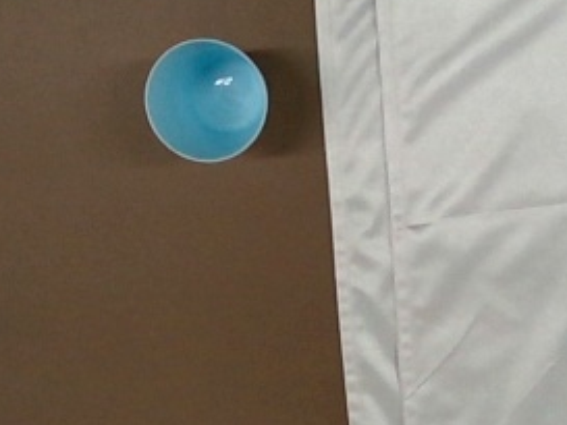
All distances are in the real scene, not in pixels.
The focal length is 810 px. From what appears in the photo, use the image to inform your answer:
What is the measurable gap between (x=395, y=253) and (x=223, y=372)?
0.536ft

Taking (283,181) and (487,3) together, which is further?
(283,181)

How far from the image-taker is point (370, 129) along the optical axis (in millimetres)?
579

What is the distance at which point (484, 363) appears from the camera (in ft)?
1.975

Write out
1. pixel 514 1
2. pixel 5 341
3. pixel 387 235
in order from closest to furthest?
pixel 514 1 → pixel 387 235 → pixel 5 341

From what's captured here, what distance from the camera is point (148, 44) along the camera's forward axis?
0.586m

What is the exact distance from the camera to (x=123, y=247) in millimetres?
616

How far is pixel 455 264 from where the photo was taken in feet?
1.936

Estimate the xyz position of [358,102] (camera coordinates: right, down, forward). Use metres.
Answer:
(0.054, -0.078, 0.577)

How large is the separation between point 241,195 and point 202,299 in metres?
0.086

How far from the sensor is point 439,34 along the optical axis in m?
0.562

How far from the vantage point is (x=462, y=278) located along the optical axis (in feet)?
1.941

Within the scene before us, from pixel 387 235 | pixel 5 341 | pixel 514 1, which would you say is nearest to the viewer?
pixel 514 1

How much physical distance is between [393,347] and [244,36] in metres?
0.255

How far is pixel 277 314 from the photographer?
2.013 ft

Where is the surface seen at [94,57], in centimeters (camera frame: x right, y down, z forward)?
(-13.5, -11.1, 59.2)

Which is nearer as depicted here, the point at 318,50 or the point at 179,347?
the point at 318,50

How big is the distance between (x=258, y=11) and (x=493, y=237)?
0.769ft

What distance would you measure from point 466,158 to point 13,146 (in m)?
0.332

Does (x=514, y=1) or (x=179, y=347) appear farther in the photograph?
(x=179, y=347)

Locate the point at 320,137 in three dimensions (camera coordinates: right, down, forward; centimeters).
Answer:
(2.8, -5.4, 58.6)

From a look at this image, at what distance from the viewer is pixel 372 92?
57.4cm

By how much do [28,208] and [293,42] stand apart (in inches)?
9.25
